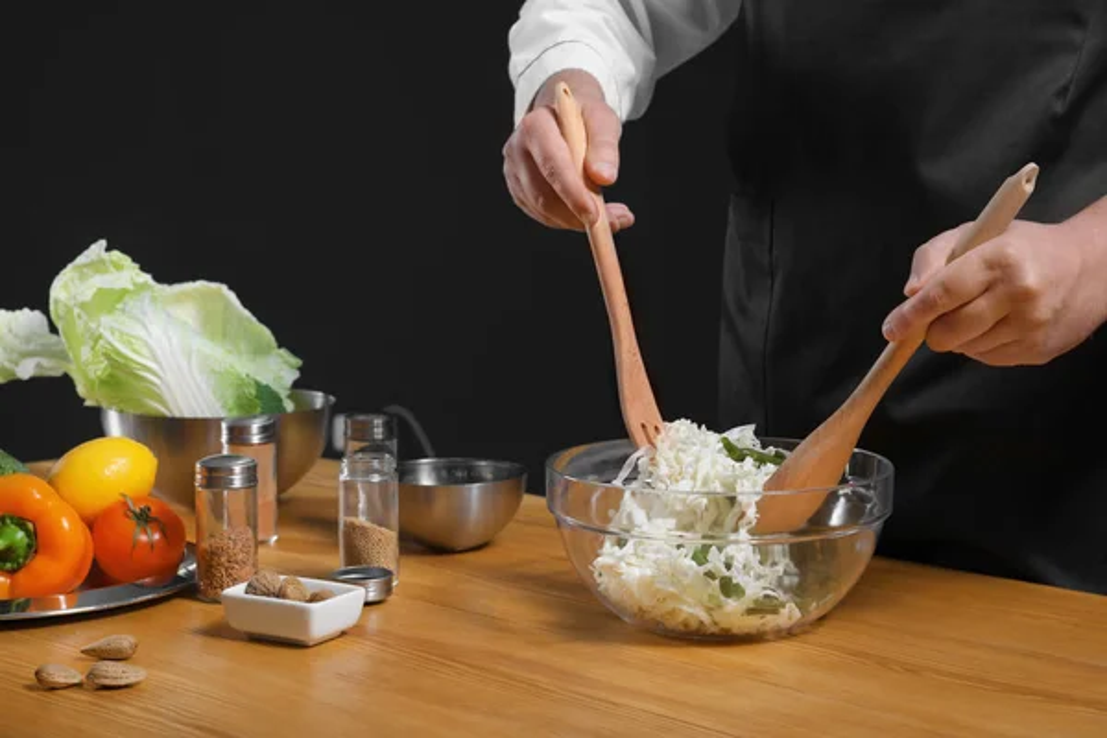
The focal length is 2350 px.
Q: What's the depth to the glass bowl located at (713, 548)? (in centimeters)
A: 152.2 centimeters
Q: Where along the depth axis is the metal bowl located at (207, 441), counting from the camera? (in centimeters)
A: 187.1 centimeters
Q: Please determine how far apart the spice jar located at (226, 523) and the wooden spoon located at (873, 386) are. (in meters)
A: 0.466 meters
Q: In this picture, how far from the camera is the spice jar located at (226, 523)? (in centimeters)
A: 164.9 centimeters
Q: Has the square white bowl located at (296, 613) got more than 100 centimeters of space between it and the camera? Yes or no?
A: yes
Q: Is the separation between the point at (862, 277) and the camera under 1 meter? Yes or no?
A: no
